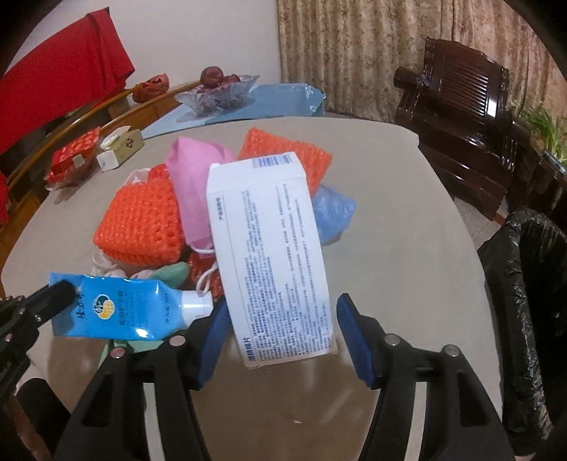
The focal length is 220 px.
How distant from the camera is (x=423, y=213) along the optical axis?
20.9cm

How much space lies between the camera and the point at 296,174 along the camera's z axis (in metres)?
0.105

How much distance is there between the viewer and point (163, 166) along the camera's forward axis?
8.22 inches

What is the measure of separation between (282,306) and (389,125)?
18.18 inches

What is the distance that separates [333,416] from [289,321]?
74 mm

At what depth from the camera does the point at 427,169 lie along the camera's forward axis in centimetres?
27.0

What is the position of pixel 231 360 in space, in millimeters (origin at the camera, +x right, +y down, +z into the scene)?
(-36, 83, 133)

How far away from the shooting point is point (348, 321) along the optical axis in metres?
0.093

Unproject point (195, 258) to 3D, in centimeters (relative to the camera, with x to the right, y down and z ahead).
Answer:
(-6.1, 1.2, 14.2)

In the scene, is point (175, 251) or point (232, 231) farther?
point (175, 251)

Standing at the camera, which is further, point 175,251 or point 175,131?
point 175,131

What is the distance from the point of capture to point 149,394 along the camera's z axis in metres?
0.111

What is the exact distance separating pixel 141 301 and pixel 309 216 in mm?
123

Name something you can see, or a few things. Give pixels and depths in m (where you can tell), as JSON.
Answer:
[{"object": "blue tube", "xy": [117, 309], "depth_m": 0.111}, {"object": "white box", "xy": [269, 255], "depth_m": 0.106}, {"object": "black-lined bin", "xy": [531, 301]}]

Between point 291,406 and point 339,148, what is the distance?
0.337 m

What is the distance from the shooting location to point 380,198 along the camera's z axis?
9.02 inches

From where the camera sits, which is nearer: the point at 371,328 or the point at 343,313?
the point at 371,328

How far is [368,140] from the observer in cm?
33.4
